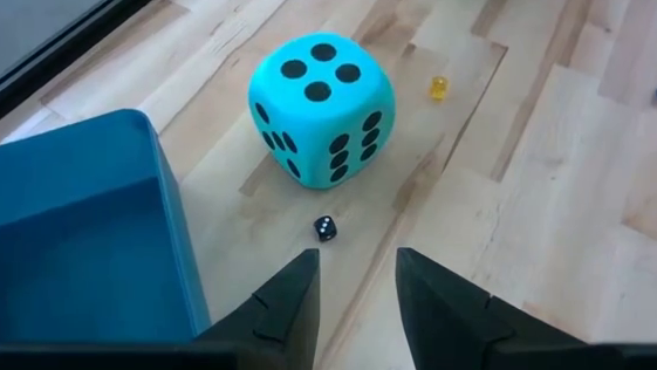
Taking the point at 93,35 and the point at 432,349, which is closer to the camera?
the point at 432,349

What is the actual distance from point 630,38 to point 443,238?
304 mm

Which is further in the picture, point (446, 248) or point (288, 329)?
point (446, 248)

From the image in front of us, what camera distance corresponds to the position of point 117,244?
0.905 ft

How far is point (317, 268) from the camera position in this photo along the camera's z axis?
0.302 ft

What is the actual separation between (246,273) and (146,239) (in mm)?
81

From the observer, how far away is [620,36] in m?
0.382

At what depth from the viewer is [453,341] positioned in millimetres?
70

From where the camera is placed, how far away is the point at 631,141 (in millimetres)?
319

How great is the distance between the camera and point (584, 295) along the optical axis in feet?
0.836

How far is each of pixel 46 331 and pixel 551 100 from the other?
0.435 metres

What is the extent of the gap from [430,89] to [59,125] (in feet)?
1.087

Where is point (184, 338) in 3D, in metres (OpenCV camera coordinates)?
(-0.094, 0.101, 0.243)

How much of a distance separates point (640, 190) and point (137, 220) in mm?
389

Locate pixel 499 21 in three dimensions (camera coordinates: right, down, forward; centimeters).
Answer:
(17.7, -16.9, 39.5)

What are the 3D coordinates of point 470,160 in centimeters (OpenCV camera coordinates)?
(11.6, -1.9, 31.0)

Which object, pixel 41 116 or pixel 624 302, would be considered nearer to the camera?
pixel 624 302

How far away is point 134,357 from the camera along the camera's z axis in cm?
3.4

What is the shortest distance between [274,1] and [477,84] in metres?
0.230

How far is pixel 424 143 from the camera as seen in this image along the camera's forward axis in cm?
32.0

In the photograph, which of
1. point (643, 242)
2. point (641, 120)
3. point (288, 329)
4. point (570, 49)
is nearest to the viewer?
point (288, 329)

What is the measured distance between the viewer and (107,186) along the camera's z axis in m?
0.294

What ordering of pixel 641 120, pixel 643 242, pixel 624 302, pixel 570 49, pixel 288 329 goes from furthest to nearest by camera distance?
pixel 570 49 > pixel 641 120 > pixel 643 242 > pixel 624 302 > pixel 288 329
